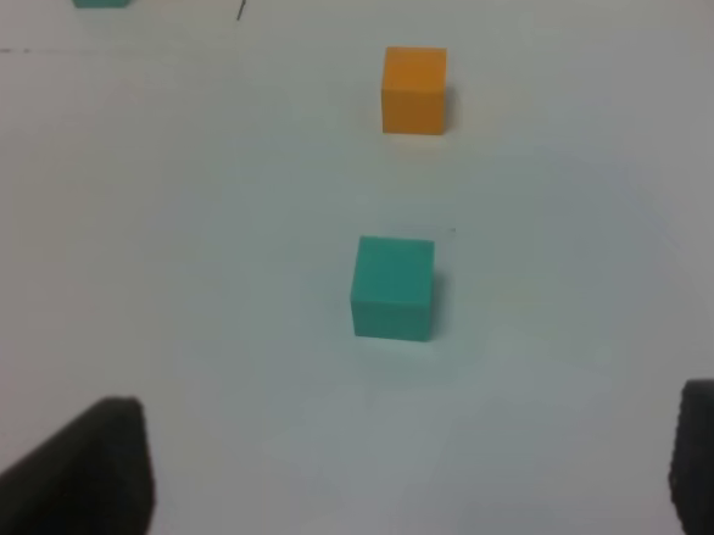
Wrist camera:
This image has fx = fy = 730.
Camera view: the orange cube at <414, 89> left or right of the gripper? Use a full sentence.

To line up with the orange cube at <414, 89>, the gripper must shift right.

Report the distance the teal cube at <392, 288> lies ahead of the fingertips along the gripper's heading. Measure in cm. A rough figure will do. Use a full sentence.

To be level with the teal cube at <392, 288>, the gripper must still advance 23 cm.

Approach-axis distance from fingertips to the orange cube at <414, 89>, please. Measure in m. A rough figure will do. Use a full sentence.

Depth-wise, along the approach, the orange cube at <414, 89> lies in front of the fingers by 0.36 m.

